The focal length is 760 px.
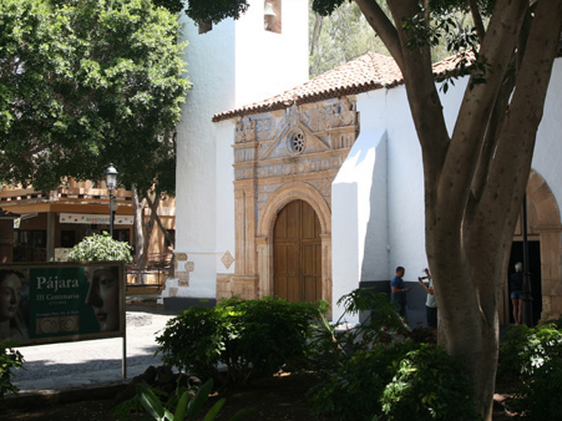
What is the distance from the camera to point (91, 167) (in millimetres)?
20487

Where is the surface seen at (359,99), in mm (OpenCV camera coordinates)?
(1717, -2438, 16412)

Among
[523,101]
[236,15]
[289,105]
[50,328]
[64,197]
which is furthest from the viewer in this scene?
[64,197]

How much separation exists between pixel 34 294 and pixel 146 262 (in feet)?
67.6

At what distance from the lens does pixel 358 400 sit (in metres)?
5.46

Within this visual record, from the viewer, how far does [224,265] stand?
19.6m

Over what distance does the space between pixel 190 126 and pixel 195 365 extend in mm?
13773

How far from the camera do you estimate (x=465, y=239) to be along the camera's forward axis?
5.86 m

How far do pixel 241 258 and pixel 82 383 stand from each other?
10.1 m

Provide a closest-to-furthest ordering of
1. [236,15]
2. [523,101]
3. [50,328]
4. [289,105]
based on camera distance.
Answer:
1. [523,101]
2. [50,328]
3. [236,15]
4. [289,105]

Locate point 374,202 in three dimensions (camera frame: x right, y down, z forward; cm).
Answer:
(193, -17, 1556)

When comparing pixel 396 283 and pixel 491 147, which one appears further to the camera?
pixel 396 283

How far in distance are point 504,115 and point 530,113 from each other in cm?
67

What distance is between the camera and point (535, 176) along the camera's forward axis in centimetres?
1336

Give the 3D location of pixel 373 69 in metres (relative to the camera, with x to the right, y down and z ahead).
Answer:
(2.15, -3.30, 17.49)

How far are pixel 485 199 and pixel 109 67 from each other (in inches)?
613

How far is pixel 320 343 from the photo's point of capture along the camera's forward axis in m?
8.52

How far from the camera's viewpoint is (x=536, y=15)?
574cm

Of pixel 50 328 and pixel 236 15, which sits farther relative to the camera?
pixel 236 15

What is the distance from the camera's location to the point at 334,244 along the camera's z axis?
1561 centimetres

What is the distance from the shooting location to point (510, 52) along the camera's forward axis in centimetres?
547

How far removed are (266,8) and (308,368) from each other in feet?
47.9

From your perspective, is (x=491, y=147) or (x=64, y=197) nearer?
(x=491, y=147)
